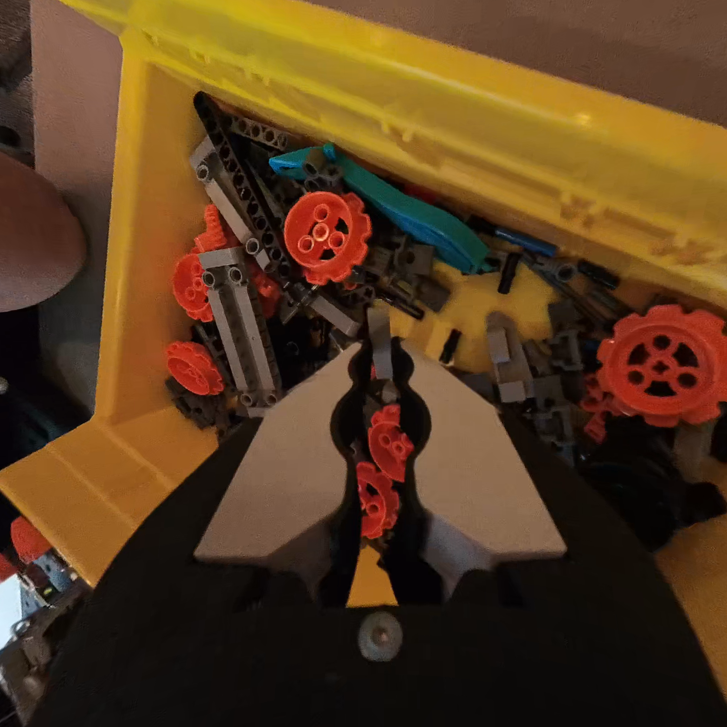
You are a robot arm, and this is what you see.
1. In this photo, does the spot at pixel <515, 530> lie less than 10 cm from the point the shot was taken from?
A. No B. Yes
B.
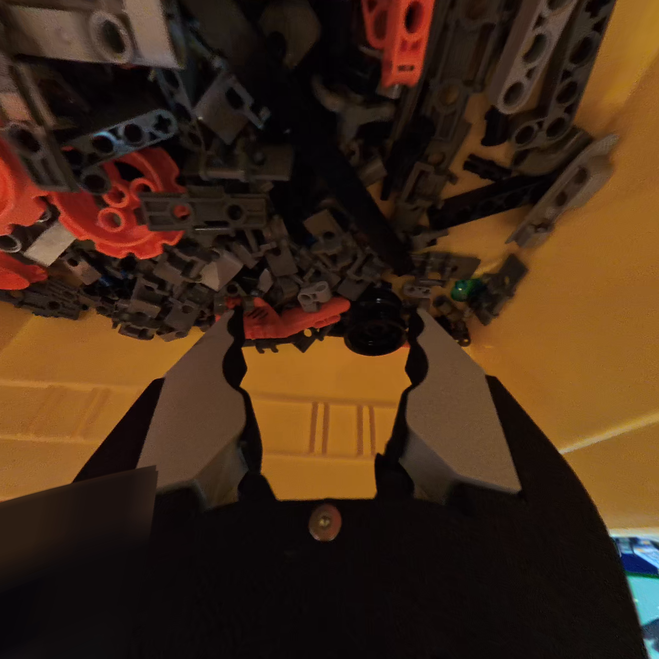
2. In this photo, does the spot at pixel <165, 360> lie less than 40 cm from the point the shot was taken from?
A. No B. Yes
B.
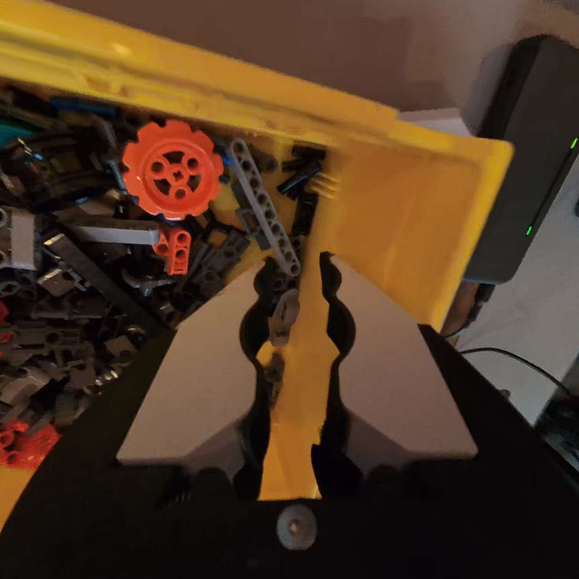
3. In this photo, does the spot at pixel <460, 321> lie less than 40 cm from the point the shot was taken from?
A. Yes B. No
A.
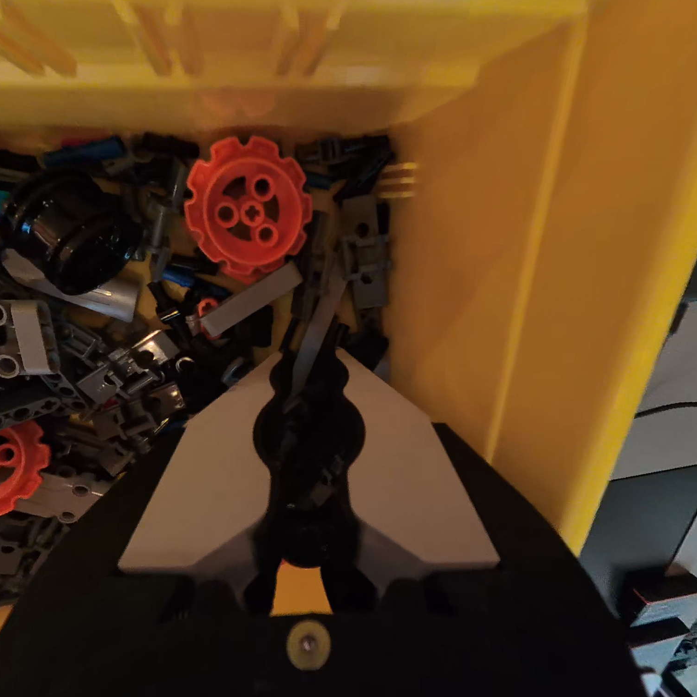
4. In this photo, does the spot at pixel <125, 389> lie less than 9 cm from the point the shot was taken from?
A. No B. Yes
A.
